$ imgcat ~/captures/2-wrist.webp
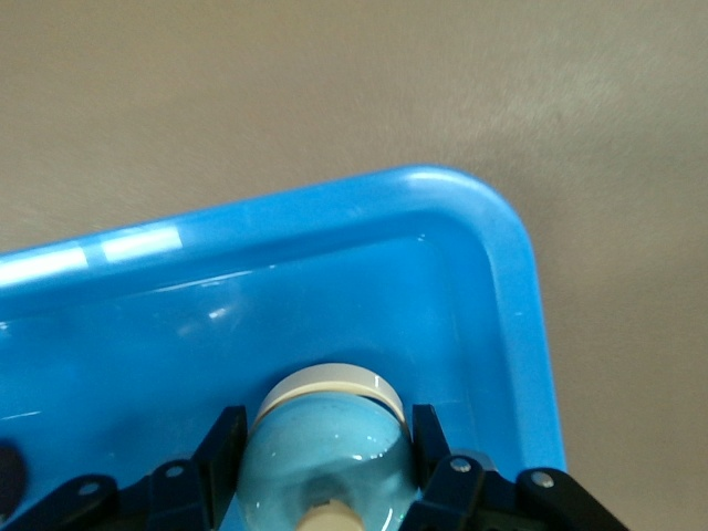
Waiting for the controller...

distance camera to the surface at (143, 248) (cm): 12.8
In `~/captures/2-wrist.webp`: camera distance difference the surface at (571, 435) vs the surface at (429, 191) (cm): 4.5
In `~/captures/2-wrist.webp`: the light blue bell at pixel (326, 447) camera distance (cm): 12.5
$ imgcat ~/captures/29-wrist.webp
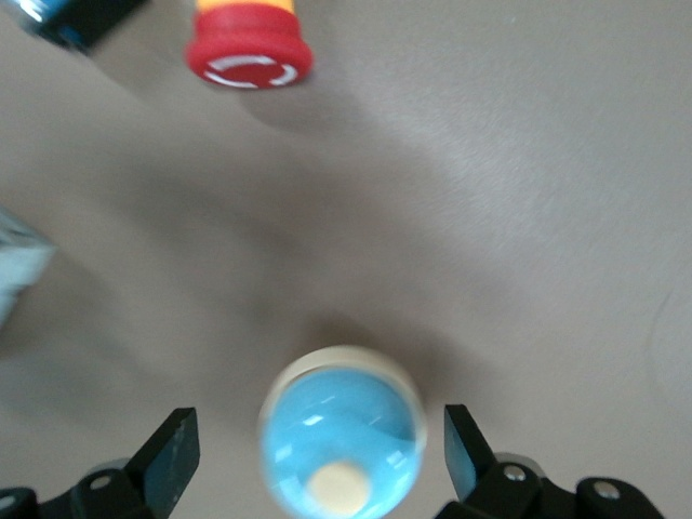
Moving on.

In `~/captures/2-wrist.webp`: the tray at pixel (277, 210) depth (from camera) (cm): 12.7
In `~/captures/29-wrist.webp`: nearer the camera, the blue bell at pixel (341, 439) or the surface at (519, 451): blue bell at pixel (341, 439)
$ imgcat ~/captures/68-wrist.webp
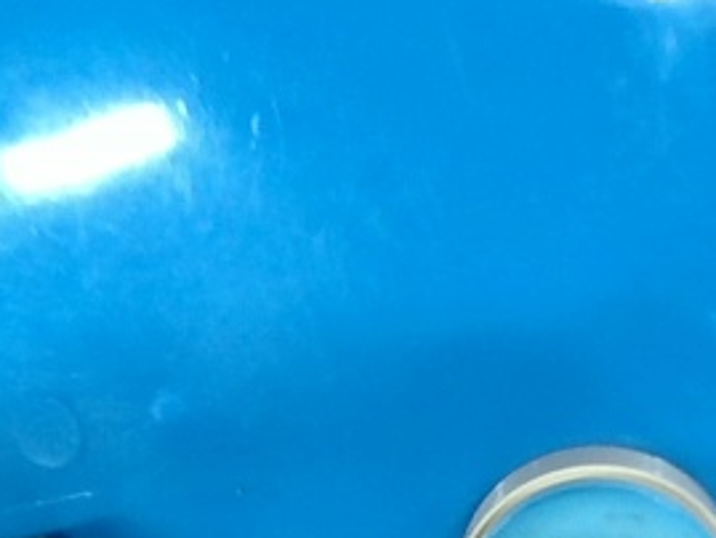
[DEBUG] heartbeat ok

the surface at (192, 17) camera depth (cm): 23.0
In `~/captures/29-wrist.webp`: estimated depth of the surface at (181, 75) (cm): 14.7
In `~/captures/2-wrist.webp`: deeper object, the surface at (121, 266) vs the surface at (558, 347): surface at (558, 347)
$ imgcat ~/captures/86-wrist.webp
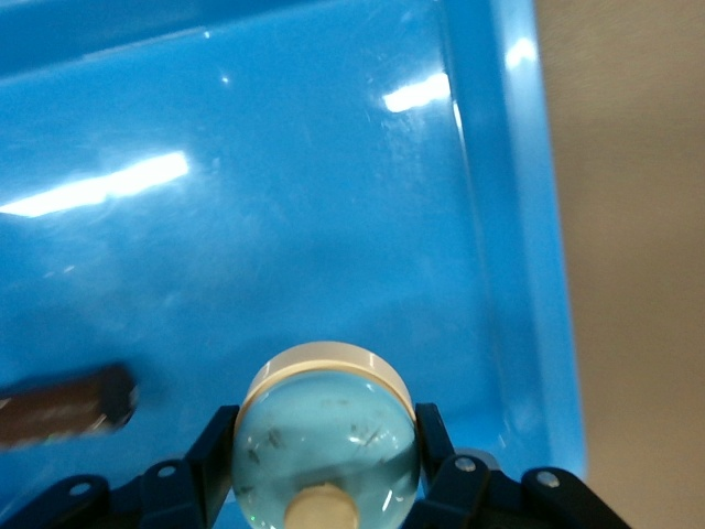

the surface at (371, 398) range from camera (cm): 12.4
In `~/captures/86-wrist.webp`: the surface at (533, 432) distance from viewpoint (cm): 18.6
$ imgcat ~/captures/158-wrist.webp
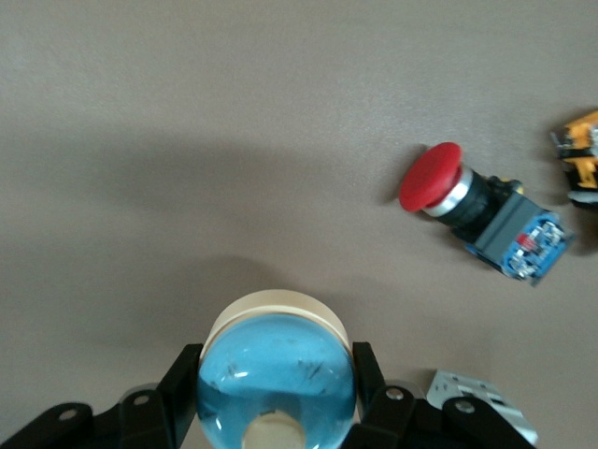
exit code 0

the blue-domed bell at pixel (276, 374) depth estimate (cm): 11.7
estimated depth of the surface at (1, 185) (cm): 19.0
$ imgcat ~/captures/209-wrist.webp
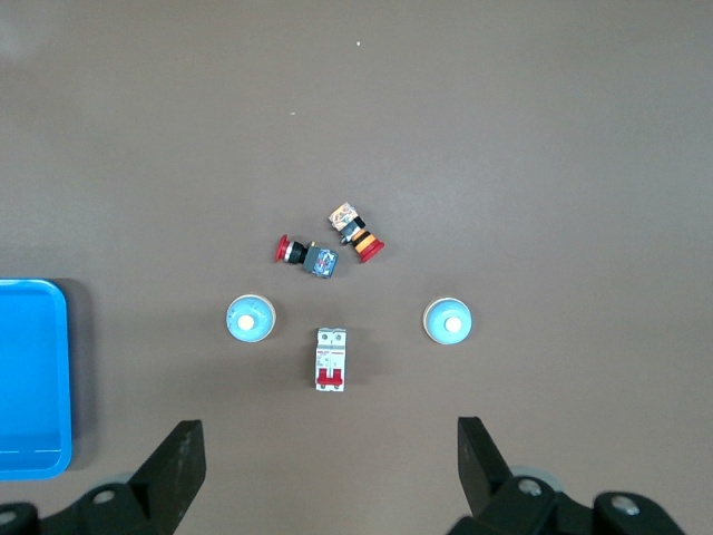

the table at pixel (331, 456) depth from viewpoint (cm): 59.7
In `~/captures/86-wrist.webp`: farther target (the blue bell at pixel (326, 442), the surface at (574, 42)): surface at (574, 42)
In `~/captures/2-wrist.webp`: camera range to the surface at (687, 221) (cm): 16.0
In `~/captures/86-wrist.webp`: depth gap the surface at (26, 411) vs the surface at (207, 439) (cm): 5.1
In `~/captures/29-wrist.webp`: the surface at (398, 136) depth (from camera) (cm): 14.8
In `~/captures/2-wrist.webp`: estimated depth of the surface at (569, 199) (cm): 16.0
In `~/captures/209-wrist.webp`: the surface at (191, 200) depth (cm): 57.4
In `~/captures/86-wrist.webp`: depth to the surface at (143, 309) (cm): 19.6
